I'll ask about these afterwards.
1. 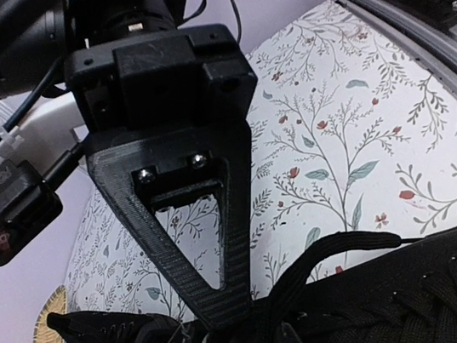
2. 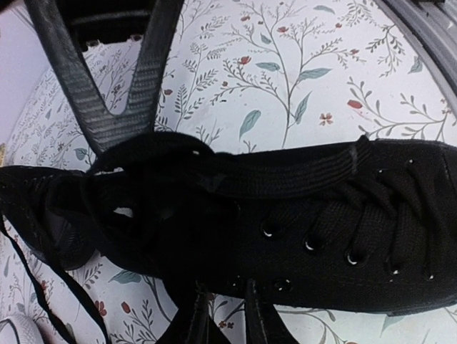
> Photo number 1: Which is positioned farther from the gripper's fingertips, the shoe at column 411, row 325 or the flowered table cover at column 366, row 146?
flowered table cover
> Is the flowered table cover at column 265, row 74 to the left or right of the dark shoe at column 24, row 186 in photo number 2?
right
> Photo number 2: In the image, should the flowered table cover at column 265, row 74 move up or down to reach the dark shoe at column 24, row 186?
down
